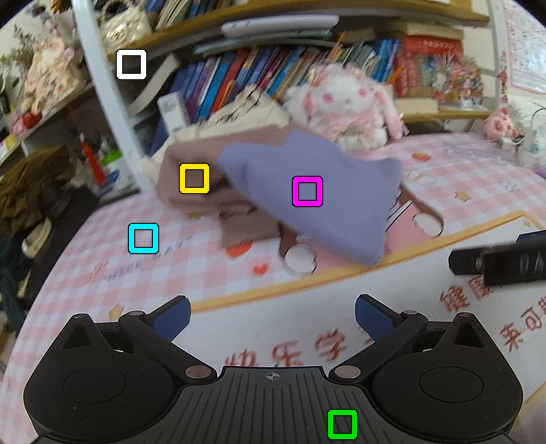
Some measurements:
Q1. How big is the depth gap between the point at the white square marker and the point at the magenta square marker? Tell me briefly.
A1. It's 177 mm deeper.

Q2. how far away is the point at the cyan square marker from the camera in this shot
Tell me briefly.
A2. 374 mm, roughly.

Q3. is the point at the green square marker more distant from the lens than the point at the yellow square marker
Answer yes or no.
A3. No.

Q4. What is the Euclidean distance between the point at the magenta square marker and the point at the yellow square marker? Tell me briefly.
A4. Just about 147 mm.

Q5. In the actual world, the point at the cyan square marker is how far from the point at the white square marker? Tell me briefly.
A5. About 443 mm.

